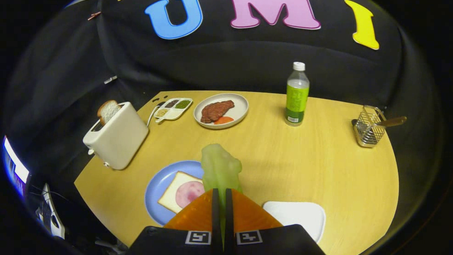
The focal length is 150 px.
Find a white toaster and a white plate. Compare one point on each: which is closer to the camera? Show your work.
White toaster: at (112, 140), depth ≈ 36.4 cm
White plate: at (237, 112), depth ≈ 53.5 cm
Depths: 36.4 < 53.5
Answer: white toaster
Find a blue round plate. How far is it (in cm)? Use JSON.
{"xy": [190, 166], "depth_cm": 37.6}
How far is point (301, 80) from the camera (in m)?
0.33
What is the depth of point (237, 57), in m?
0.57
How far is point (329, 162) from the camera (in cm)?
32.0
